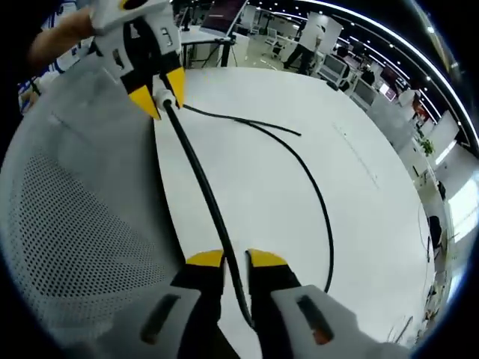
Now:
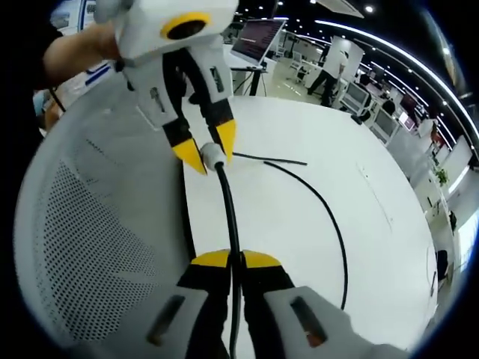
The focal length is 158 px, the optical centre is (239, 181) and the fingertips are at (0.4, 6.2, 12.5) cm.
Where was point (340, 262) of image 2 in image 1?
[324, 229]
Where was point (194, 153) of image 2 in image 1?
[148, 98]
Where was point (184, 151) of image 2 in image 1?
[138, 96]
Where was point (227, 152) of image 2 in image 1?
[178, 95]
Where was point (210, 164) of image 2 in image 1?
[160, 104]
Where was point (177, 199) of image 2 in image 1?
[151, 177]
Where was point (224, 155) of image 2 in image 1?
[172, 96]
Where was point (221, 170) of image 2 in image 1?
[171, 109]
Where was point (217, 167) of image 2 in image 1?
[166, 106]
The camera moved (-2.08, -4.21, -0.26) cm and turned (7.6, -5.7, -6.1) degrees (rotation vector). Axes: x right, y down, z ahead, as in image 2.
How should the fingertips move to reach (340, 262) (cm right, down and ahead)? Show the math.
Same point in image 1: (324, 229)
Lens distortion: too large to triangulate
Depth by eye ~ 25.2 cm
Right of the camera ~ 21.5 cm
Down from the camera ~ 17.1 cm
Offset = (right, down, depth) - fingertips = (21.5, 17.1, 25.2) - (0.4, 6.2, 12.5) = (21.1, 10.9, 12.7) cm
If I closed now, would that point be between the fingertips? no
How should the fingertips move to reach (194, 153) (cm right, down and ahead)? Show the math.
Same point in image 1: (148, 98)
Lens distortion: too large to triangulate
Depth by eye ~ 14.0 cm
Right of the camera ~ -4.1 cm
Down from the camera ~ -2.6 cm
Offset = (right, down, depth) - fingertips = (-4.1, -2.6, 14.0) - (0.4, 6.2, 12.5) = (-4.5, -8.8, 1.5) cm
If I closed now, would that point be between the fingertips? no
